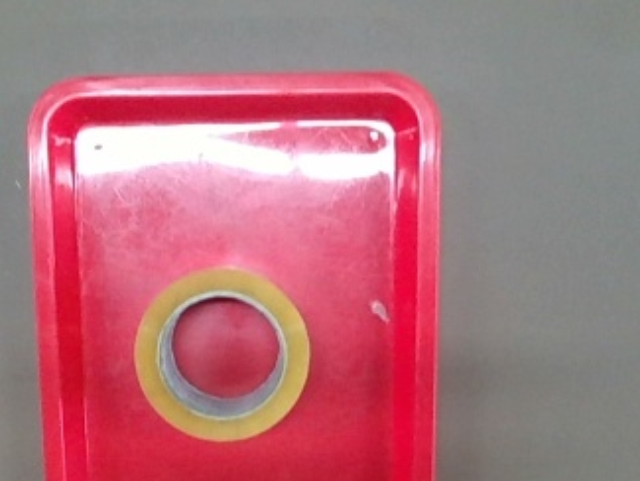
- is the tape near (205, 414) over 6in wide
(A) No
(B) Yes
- (A) No
